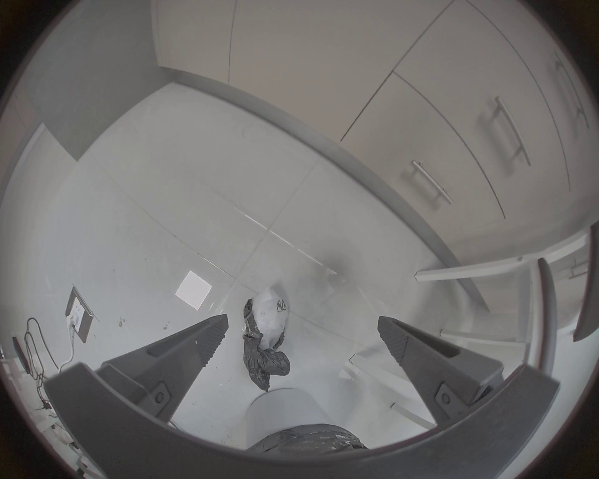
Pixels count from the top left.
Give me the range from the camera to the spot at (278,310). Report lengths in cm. 28.4
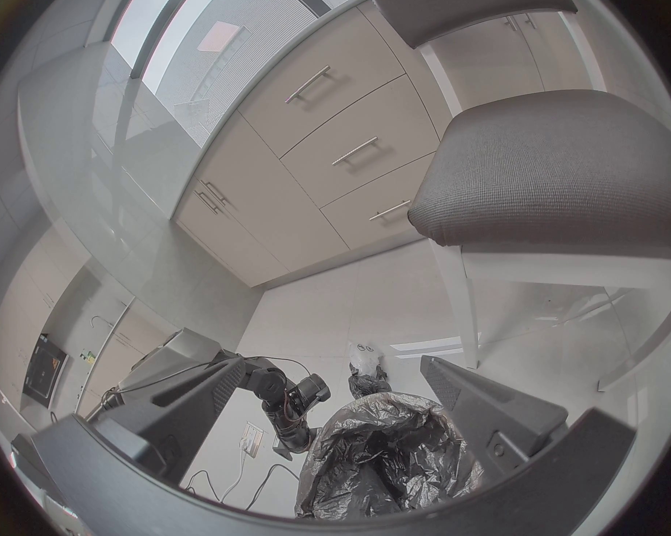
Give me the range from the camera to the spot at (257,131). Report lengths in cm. 48.6
